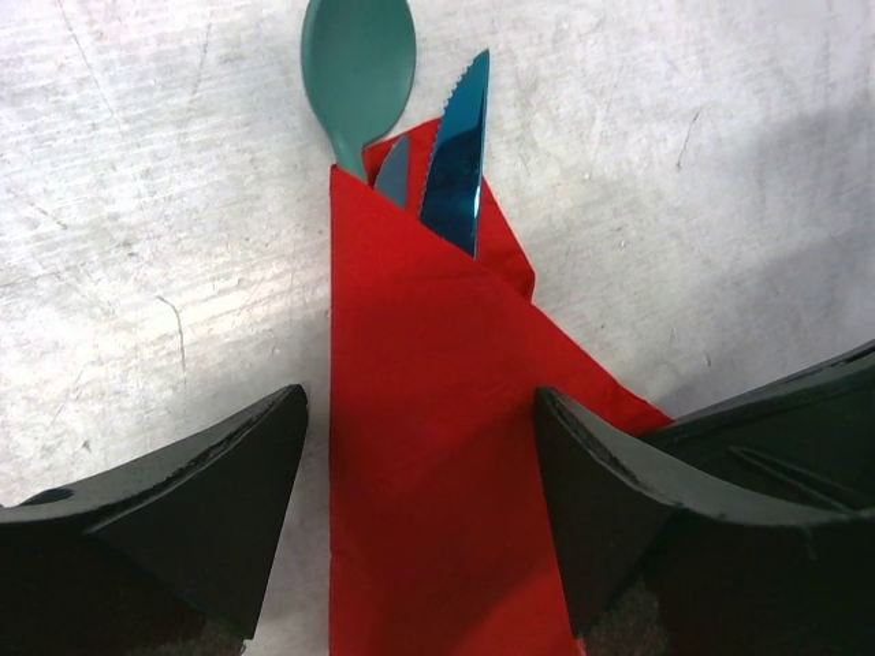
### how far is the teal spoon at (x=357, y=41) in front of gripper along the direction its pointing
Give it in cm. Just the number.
8

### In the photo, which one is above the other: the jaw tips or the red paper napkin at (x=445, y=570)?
the jaw tips

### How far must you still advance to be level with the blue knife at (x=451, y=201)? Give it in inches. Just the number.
2

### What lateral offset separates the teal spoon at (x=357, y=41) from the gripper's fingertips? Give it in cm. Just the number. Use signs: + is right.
-2

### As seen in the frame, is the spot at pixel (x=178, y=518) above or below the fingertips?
below

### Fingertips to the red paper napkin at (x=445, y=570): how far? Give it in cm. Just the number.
5

